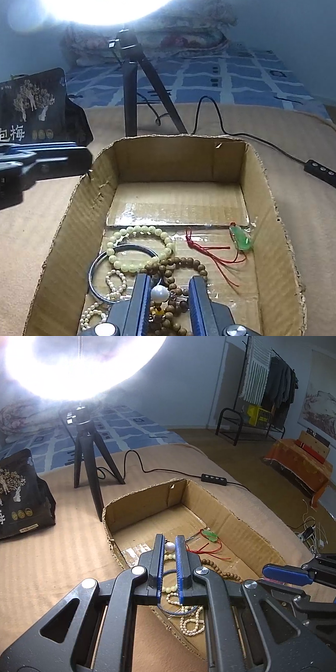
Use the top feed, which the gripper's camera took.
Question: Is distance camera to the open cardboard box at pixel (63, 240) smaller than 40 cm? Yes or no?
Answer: Yes

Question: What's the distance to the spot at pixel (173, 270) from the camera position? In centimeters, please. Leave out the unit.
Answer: 21.8

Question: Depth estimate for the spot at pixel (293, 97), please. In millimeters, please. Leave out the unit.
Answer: 627

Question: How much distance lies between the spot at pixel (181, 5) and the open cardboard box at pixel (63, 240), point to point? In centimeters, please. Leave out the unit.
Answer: 101.8

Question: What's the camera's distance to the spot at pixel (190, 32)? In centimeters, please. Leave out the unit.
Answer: 98.5

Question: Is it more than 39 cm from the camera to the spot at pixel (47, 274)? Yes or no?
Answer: No

